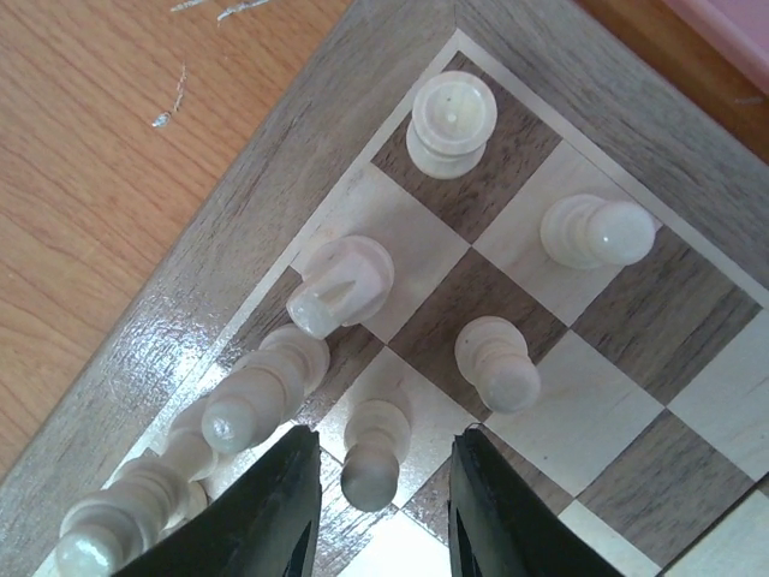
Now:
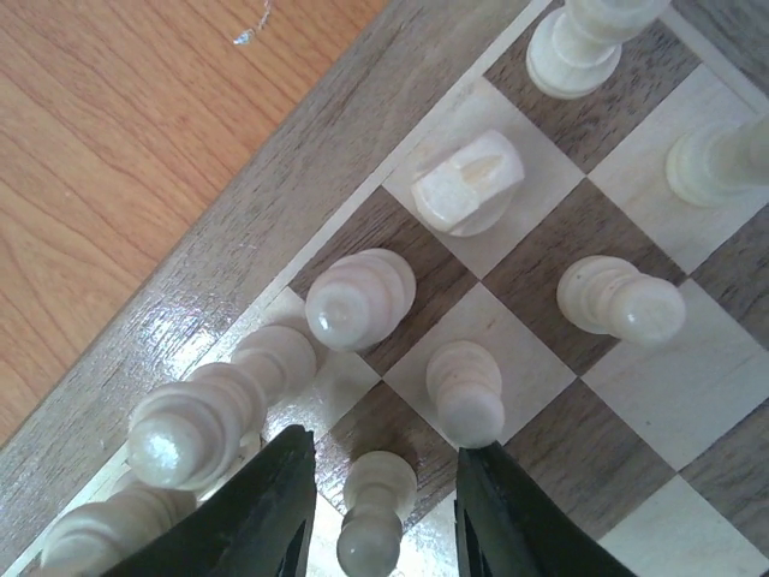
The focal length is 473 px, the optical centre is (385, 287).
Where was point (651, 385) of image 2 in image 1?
[545, 425]
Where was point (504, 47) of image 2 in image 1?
[386, 135]
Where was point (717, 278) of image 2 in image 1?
[594, 328]
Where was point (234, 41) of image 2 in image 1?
[153, 124]
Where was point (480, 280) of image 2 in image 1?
[386, 344]
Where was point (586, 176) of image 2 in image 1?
[471, 245]
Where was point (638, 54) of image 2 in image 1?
[507, 134]
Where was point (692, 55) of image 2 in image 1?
[554, 133]
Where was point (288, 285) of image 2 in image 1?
[216, 360]
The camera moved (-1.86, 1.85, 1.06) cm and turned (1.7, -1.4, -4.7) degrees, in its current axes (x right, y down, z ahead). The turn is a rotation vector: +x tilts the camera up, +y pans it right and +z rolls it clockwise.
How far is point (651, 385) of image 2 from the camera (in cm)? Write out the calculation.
Match in image 1: (545, 425)
Lens distortion: small
Corrected for the turn = (545, 425) rotated by (-1.7, 1.4, 4.7) degrees = (547, 455)
Parallax in x = 547 - 651 = -104 px
Pixels from centre = 547 - 385 = 162 px
Depth = (focal length * move right - pixels from centre * move ahead) / parallax = (473 * (-1.86) - 162 * 1.06) / (-104) = (-879.78 - 171.72) / (-104) = -1051.5 / (-104) = 10.1 cm
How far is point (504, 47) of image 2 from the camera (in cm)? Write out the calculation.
Match in image 1: (386, 135)
Lens distortion: small
Corrected for the turn = (386, 135) rotated by (-1.7, 1.4, 4.7) degrees = (409, 151)
Parallax in y = 151 - 47 = 104 px
Pixels from centre = 151 - 287 = -136 px
Depth = (focal length * move down - pixels from centre * move ahead) / parallax = (473 * 1.85 - (-136) * 1.06) / 104 = (875.05 - (-144.16)) / 104 = 1019.21 / 104 = 9.8 cm
